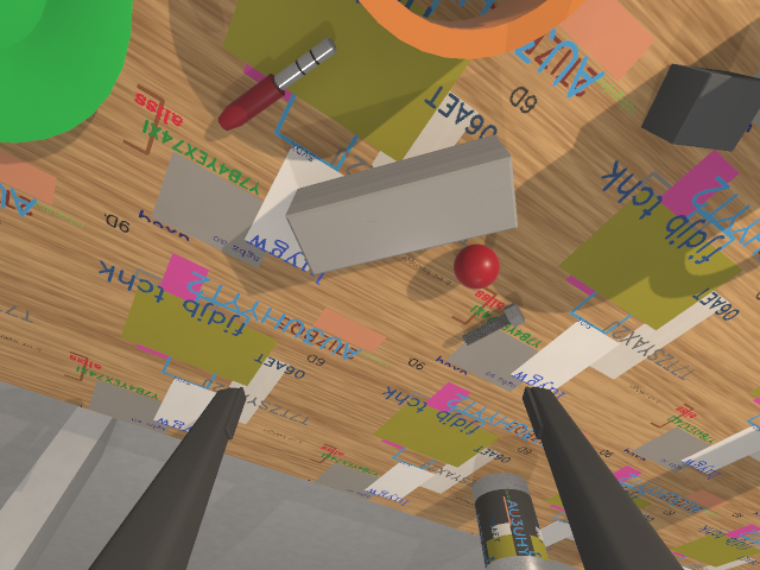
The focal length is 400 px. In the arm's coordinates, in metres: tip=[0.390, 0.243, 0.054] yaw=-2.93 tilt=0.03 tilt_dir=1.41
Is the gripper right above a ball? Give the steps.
Ball: pixel (476, 266)
Going straight down, the gripper lands at: (385, 233)
Gap right in the image ≈ 0.049 m
Gap up in the image ≈ -0.007 m
Image right, in the arm's axes = (cos(yaw), sin(yaw)) = (cos(-2.93), sin(-2.93)) = (-0.978, -0.210)
Image up, in the arm's axes = (-sin(yaw), cos(yaw)) = (0.210, -0.978)
Move = gap right × image right + gap up × image up = 0.049 × (-0.978, -0.210) + (-0.007) × (0.210, -0.978) = (-0.049, -0.003) m
Target = tip + move = (0.390, 0.243) + (-0.049, -0.003) = (0.341, 0.240) m
Length of the move = √((-0.049)² + (-0.003)²) = 0.049 m
Lined up (within 0.02 m)? 0.049 ≥ 0.02, so no
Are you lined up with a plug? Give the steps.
Plug: pixel (273, 87)
Going straight down, the gripper lands at: (385, 233)
Gap right in the image ≈ -0.048 m
Gap up in the image ≈ 0.077 m
Image right, in the arm's axes = (cos(yaw), sin(yaw)) = (cos(-2.93), sin(-2.93)) = (-0.978, -0.210)
Image up, in the arm's axes = (-sin(yaw), cos(yaw)) = (0.210, -0.978)
Move = gap right × image right + gap up × image up = -0.048 × (-0.978, -0.210) + 0.077 × (0.210, -0.978) = (0.063, -0.065) m
Target = tip + move = (0.390, 0.243) + (0.063, -0.065) = (0.453, 0.178) m
Length of the move = √(0.063² + (-0.065)²) = 0.091 m
Lined up (within 0.02 m)? 0.091 ≥ 0.02, so no
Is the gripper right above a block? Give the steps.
Block: pixel (405, 206)
Going straight down, the gripper lands at: (385, 233)
Gap right in the image ≈ 0.009 m
Gap up in the image ≈ 0.033 m
Image right, in the arm's axes = (cos(yaw), sin(yaw)) = (cos(-2.93), sin(-2.93)) = (-0.978, -0.210)
Image up, in the arm's axes = (-sin(yaw), cos(yaw)) = (0.210, -0.978)
Move = gap right × image right + gap up × image up = 0.009 × (-0.978, -0.210) + 0.033 × (0.210, -0.978) = (-0.002, -0.034) m
Target = tip + move = (0.390, 0.243) + (-0.002, -0.034) = (0.388, 0.209) m
Length of the move = √((-0.002)² + (-0.034)²) = 0.034 m
Lined up (within 0.02 m)? 0.034 ≥ 0.02, so no
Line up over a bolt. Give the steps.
Bolt: pixel (495, 323)
Going straight down, the gripper lands at: (385, 233)
Gap right in the image ≈ 0.070 m
Gap up in the image ≈ -0.060 m
Image right, in the arm's axes = (cos(yaw), sin(yaw)) = (cos(-2.93), sin(-2.93)) = (-0.978, -0.210)
Image up, in the arm's axes = (-sin(yaw), cos(yaw)) = (0.210, -0.978)
Move = gap right × image right + gap up × image up = 0.070 × (-0.978, -0.210) + (-0.060) × (0.210, -0.978) = (-0.081, 0.044) m
Target = tip + move = (0.390, 0.243) + (-0.081, 0.044) = (0.309, 0.287) m
Length of the move = √((-0.081)² + 0.044²) = 0.092 m
Already lined up (within 0.02 m)? 0.092 ≥ 0.02, so no
